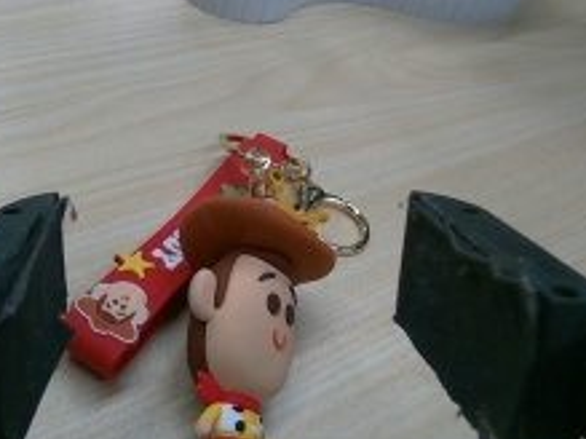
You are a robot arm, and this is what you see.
Input: Which one is more in the foreground, the point at 480,223 or the red strap at 156,271? Answer in JSON.
Output: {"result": "point at 480,223"}
Input: I need the actual distance from the point at 250,397 to the red strap at 156,271, not the on-screen one. Give it in centimeters. A rough figure will do. Answer in JSON.
Output: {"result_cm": 4}
Input: Guess how far the point at 335,204 is from the lens. Give it in centimeters. A rough figure will do. Answer in JSON.
Output: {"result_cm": 20}
Input: Along the viewing direction, how far away is the point at 311,432 (centimeters)? A rough figure will do. Answer in JSON.
Output: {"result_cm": 14}
